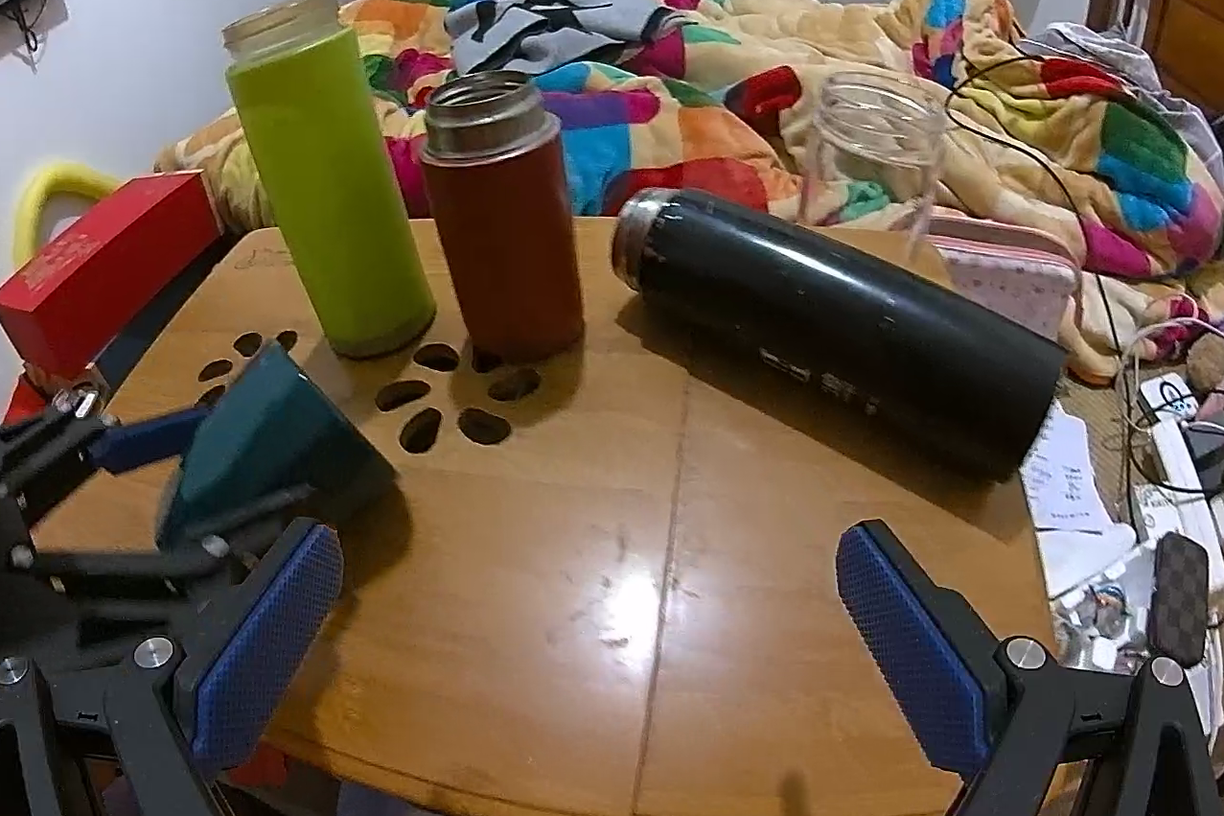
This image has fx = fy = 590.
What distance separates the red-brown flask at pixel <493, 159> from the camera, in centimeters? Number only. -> 20.5
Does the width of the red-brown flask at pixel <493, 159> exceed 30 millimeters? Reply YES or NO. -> YES
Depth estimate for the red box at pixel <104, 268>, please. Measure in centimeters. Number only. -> 44.1
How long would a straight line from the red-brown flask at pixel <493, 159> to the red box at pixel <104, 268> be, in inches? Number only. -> 19.7
